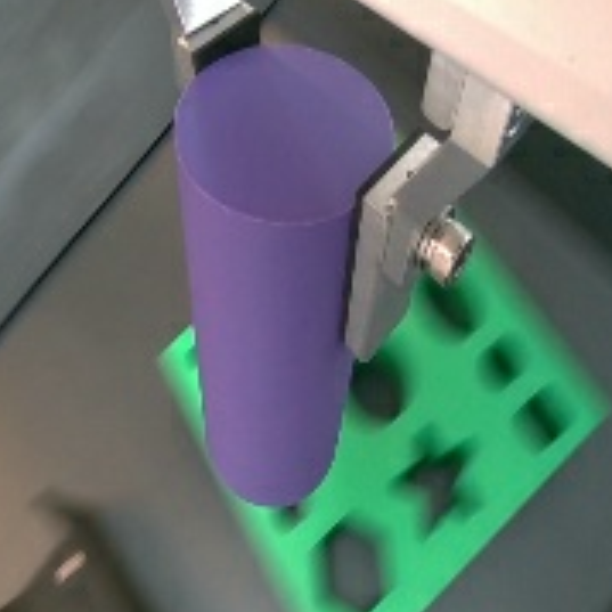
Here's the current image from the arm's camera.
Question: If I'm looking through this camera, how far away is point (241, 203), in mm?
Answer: Maybe 108 mm.

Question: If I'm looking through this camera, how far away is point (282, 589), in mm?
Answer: Maybe 404 mm.

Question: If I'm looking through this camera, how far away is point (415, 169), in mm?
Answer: Maybe 108 mm.

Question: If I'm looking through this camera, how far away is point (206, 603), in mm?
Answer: Maybe 405 mm.

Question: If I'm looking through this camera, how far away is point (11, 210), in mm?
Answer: Maybe 484 mm.

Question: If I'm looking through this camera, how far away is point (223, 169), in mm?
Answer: Maybe 113 mm.

